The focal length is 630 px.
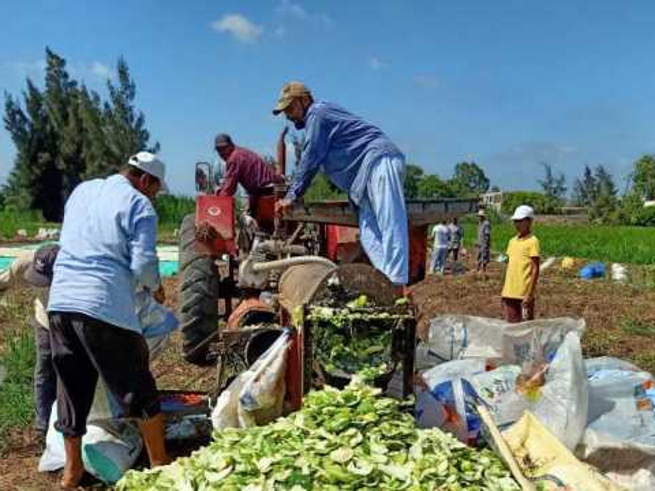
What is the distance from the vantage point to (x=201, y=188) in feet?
20.1

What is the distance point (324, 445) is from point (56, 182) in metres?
35.4

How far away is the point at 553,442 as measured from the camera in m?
2.65

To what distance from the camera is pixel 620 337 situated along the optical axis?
7.38m

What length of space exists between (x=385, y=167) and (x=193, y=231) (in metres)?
2.38

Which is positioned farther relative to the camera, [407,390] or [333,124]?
[333,124]

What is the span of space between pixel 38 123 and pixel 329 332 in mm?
35458

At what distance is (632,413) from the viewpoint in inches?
120

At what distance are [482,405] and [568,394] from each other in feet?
1.31

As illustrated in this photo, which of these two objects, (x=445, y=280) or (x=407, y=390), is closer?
(x=407, y=390)

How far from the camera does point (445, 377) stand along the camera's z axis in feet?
12.2

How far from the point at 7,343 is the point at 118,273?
3.52m

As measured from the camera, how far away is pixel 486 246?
14663mm

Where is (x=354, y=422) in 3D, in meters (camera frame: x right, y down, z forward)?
(0.11, 0.71, 2.51)

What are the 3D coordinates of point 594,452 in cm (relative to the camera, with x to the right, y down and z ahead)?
(118, 92, 283)

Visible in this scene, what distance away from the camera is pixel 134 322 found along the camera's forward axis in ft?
9.94

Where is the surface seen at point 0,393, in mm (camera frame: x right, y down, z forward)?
(-2251, 1020, 4231)

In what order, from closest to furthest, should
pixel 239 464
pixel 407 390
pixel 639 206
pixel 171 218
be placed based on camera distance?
1. pixel 239 464
2. pixel 407 390
3. pixel 171 218
4. pixel 639 206

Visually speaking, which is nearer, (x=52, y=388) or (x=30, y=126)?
(x=52, y=388)

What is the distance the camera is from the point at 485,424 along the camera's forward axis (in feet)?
9.11

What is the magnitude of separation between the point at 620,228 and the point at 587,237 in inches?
311

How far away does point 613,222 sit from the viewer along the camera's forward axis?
135 ft

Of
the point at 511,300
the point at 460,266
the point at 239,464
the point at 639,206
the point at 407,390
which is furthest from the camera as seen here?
the point at 639,206
